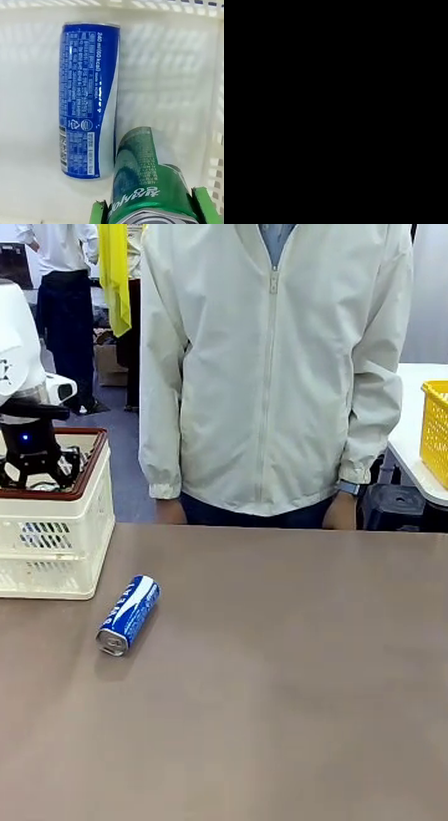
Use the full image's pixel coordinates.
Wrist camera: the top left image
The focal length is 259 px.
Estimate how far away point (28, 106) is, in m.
0.24
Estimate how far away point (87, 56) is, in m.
0.20
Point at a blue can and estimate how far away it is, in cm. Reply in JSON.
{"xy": [87, 97], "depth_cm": 20.0}
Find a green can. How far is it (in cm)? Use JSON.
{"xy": [149, 194], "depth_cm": 11.7}
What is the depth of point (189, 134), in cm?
26.2
